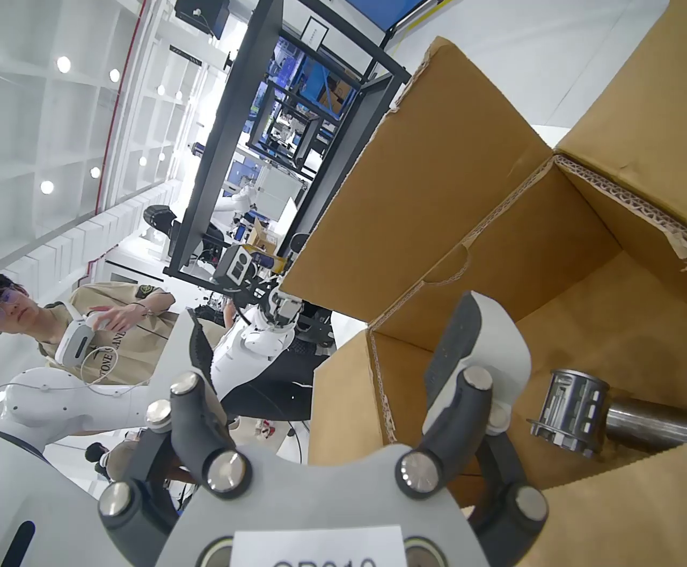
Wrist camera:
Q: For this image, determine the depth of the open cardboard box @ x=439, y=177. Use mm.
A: 194 mm.
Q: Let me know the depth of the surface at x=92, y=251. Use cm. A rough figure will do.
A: Roughly 383 cm.
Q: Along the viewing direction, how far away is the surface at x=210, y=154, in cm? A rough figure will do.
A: It's about 64 cm away.
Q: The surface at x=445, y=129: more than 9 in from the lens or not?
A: no
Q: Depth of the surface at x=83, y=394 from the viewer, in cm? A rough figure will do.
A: The depth is 44 cm.
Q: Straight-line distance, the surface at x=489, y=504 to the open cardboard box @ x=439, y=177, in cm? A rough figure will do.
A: Close to 19 cm.
